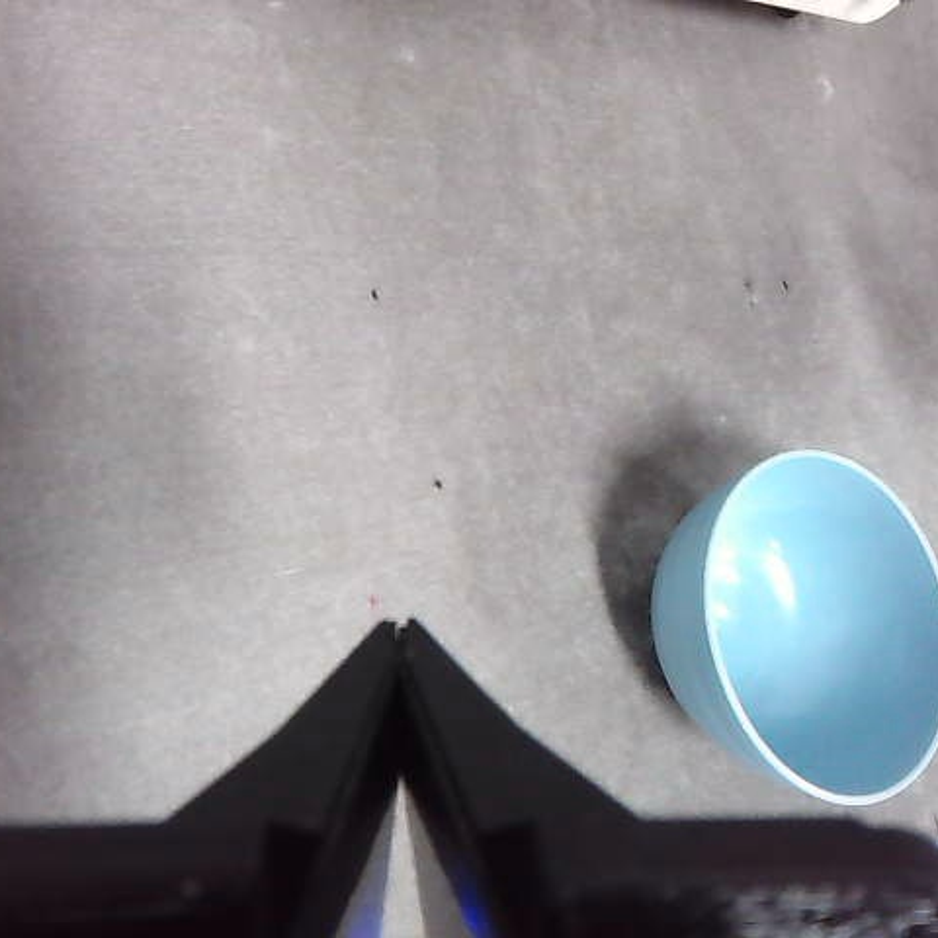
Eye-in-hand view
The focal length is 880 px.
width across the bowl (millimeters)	122
